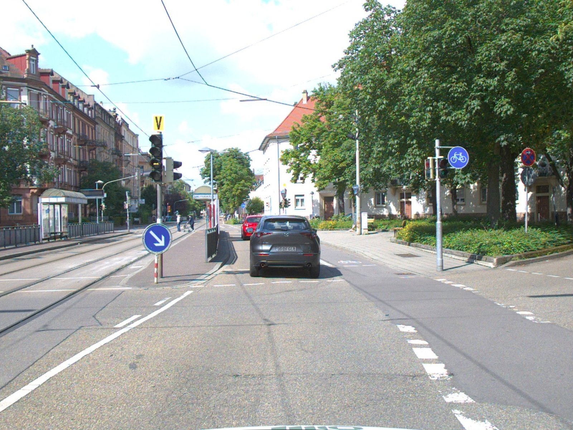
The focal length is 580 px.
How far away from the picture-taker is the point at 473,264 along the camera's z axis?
17266 mm

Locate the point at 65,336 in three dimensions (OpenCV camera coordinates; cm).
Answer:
(-284, 149, 744)

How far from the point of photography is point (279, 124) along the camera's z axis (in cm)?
7082

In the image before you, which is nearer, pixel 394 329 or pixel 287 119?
pixel 394 329

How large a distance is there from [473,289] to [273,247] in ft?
15.6

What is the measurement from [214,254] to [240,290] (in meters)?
8.58

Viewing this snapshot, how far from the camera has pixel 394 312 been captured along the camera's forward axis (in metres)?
9.01

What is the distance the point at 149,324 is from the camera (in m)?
8.24

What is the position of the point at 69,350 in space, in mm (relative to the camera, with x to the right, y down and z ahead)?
(-2471, 1470, 6598)

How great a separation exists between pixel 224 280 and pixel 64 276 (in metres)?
4.46

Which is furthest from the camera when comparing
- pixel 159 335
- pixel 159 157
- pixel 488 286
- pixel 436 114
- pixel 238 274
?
pixel 436 114

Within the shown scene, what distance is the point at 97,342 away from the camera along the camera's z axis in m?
7.07

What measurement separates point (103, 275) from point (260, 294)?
570 centimetres

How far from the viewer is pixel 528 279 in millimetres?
12908

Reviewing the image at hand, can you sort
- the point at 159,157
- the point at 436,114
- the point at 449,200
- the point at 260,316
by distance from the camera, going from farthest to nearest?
the point at 449,200 → the point at 436,114 → the point at 159,157 → the point at 260,316

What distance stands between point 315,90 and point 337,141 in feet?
44.3

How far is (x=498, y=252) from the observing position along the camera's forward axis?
17.4 metres

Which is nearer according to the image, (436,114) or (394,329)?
(394,329)

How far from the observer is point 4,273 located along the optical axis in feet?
54.6

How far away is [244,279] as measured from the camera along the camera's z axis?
1389cm

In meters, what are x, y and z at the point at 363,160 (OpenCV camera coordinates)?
(5.51, -3.70, 41.46)

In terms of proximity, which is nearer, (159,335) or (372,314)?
(159,335)

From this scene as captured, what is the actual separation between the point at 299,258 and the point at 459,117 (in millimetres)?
8818
